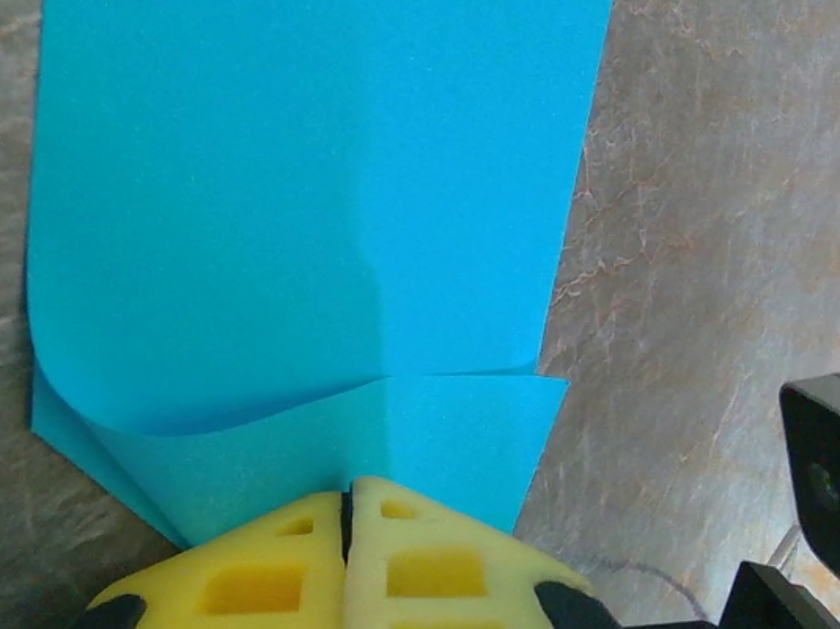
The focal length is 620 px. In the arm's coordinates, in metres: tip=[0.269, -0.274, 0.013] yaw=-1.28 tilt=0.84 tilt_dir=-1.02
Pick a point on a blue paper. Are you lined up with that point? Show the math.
Blue paper: pixel (326, 145)
Spot straight below the gripper: (341, 507)
Offset right in the image: about 0.001 m
Offset up in the image: about 0.054 m
Image right, in the arm's axes = (cos(yaw), sin(yaw)) = (cos(-1.28), sin(-1.28)) = (0.287, -0.958)
Image up, in the arm's axes = (-sin(yaw), cos(yaw)) = (0.958, 0.287)
Move = offset right * image right + offset up * image up = 0.001 * (0.287, -0.958) + 0.054 * (0.958, 0.287) = (0.052, 0.015) m
New position = tip + move = (0.269, -0.274) + (0.052, 0.015) = (0.321, -0.259) m
Length of the move = sqrt(0.052^2 + 0.015^2) = 0.054 m
Lined up (within 0.02 m)? 0.054 >= 0.02, so no
